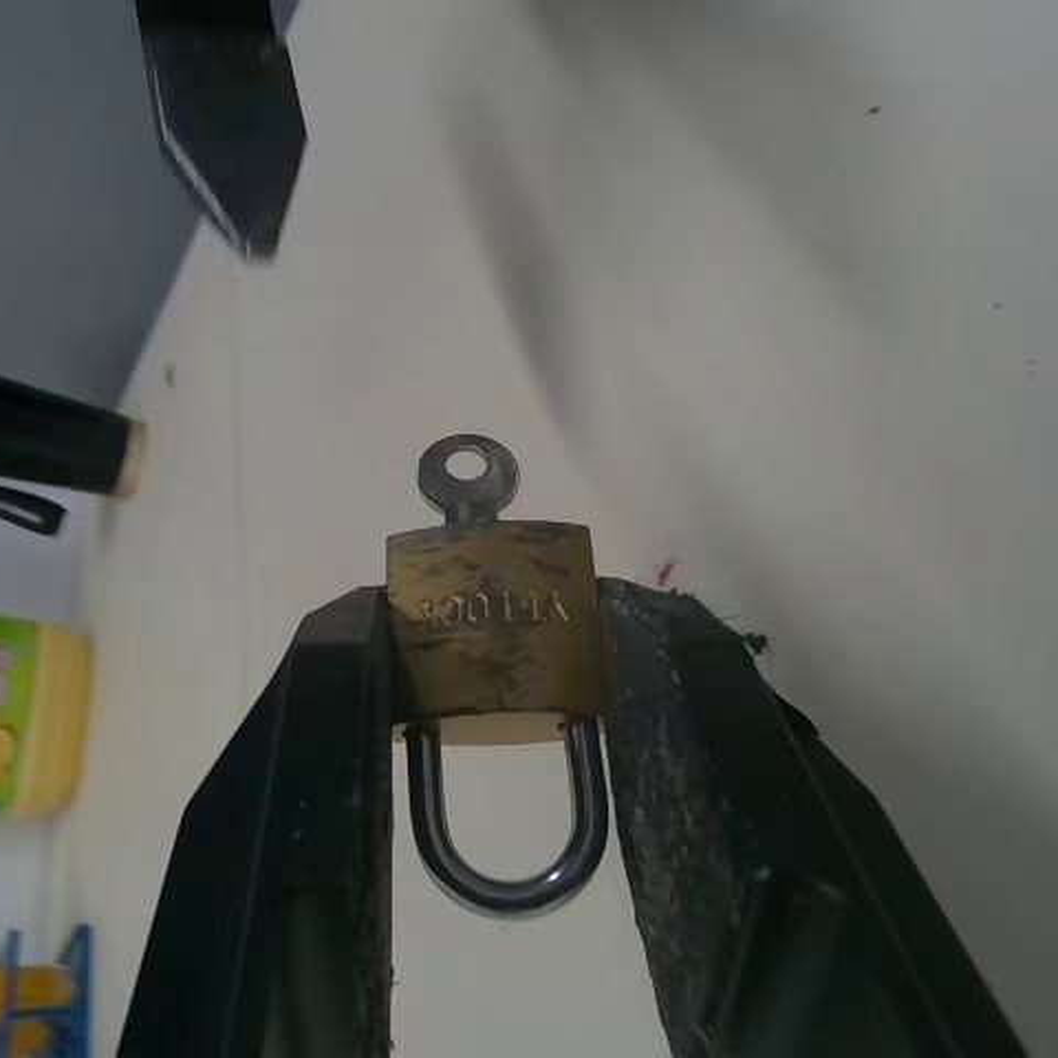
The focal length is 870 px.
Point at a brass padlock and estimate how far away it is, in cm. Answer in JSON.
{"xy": [494, 600], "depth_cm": 9.3}
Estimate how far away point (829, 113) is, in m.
0.16
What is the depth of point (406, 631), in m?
0.09
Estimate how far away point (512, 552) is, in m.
0.10
